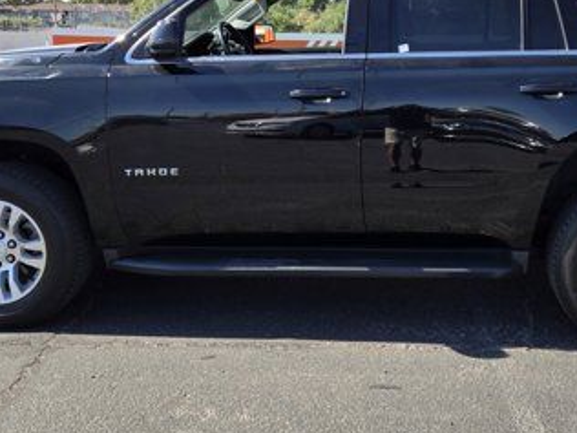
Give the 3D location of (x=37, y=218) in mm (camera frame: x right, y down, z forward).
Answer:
(-1248, 1, 4314)

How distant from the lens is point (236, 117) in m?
4.08

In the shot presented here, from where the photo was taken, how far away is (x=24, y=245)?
4391 millimetres

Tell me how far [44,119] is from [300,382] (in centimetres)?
179

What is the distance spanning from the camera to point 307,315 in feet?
15.3

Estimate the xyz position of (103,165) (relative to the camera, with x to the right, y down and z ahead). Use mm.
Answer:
(-913, -259, 4218)

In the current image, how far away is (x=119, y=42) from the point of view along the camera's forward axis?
424cm

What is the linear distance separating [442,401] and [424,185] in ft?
3.37

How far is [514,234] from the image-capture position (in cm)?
407

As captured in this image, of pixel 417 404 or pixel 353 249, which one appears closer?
pixel 417 404

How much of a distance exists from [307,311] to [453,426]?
4.85 feet

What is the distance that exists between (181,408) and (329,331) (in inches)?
41.1

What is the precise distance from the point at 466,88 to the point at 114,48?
178 centimetres

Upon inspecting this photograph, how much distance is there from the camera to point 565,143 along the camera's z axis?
3.86 metres

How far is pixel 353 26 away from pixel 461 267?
1.31m

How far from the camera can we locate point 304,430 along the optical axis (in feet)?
11.1

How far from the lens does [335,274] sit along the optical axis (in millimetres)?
4106

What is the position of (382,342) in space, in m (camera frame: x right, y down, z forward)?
(0.48, 0.63, 4.24)

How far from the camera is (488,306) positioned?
471cm

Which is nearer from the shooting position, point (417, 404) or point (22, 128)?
point (417, 404)
